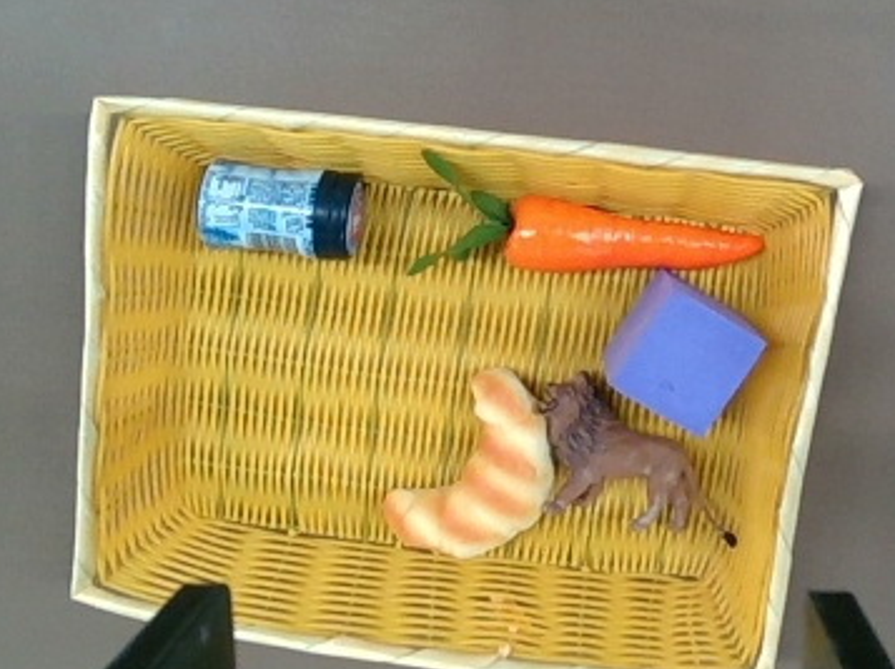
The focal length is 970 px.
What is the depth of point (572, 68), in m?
0.543
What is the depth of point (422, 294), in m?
0.559
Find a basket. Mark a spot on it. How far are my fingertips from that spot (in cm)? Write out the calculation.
Where the fingertips would meet: pixel (529, 612), depth: about 16.4 cm
Basket: pixel (266, 392), depth: about 56.8 cm
Forward = object depth - fingertip depth = 56.8 - 16.4 = 40.4 cm
Right of the fingertips: about -18.0 cm
Down from the fingertips: about 1.8 cm
Distance = sqrt(forward^2 + right^2 + down^2) = sqrt(40.4^2 + (-18.0)^2 + 1.8^2) = 44.3 cm
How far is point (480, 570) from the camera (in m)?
0.574
